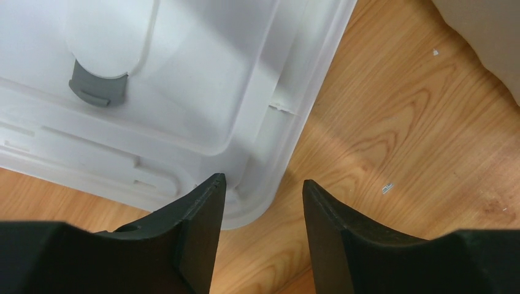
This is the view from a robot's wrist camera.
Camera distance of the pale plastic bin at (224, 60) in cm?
13.9 cm.

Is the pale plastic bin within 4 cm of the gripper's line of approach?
No.

